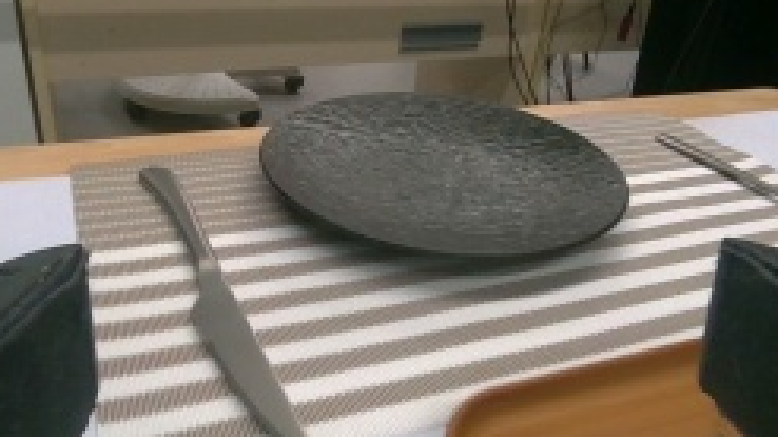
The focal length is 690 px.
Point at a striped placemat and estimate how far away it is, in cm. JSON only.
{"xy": [393, 330], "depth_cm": 29.2}
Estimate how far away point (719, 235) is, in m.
0.382
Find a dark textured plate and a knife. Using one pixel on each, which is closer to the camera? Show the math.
Dark textured plate: pixel (441, 175), depth: about 41.0 cm
Knife: pixel (216, 315), depth: about 29.2 cm
Depths: 29.2 < 41.0
Closer: knife
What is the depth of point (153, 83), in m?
1.960
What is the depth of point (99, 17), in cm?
133.2
